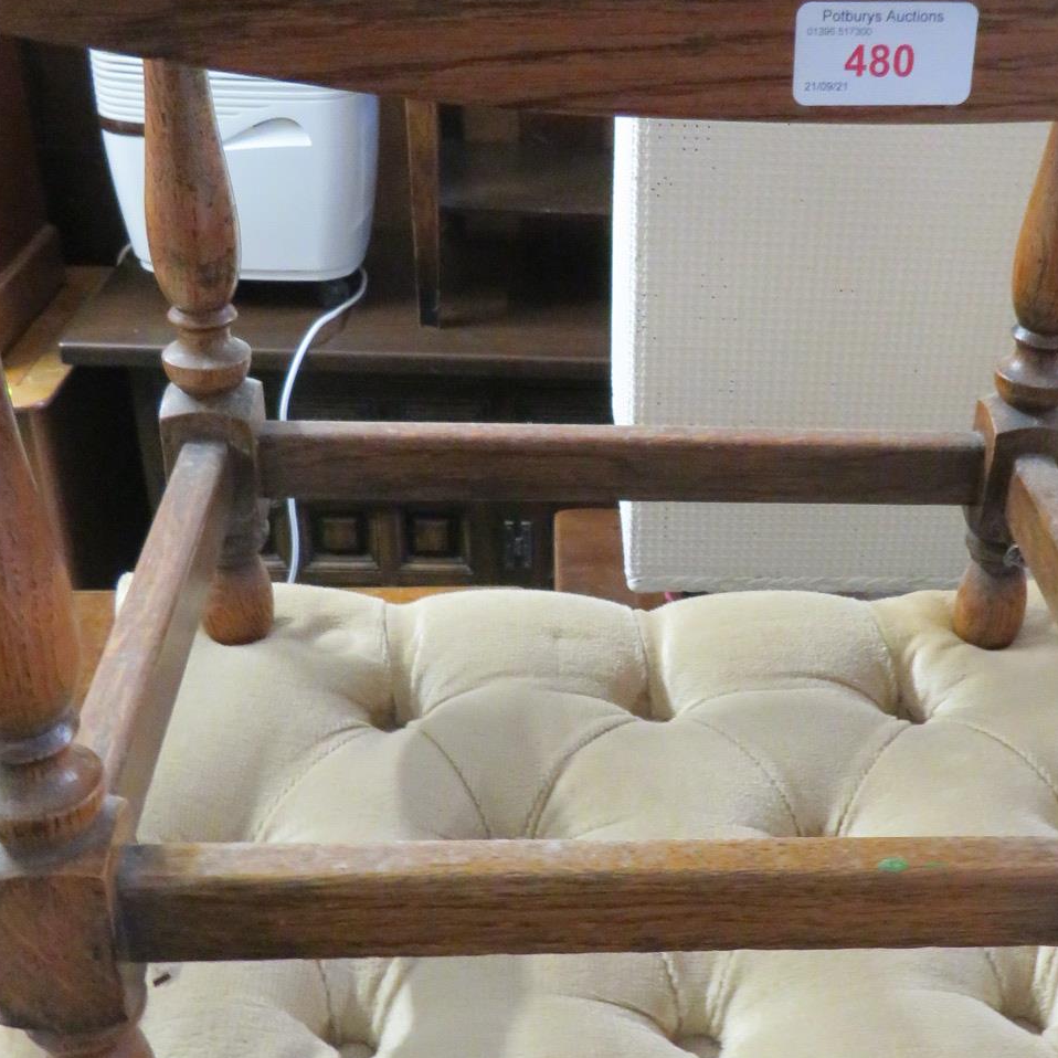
Q: The wooden shelf unit at pixel (384, 383): less than 100cm from camera? Return JSON.
A: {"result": false}
Q: Which is closer to where the photo was taken from, the wooden stretcher rail at pixel (643, 892) or the spot at (815, 315)? Return JSON.
A: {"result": "wooden stretcher rail at pixel (643, 892)"}
Q: In terms of distance from the camera, does the turned wooden spindle at pixel (207, 325) exceed the buttoned upholstery? Return JSON.
A: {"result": true}
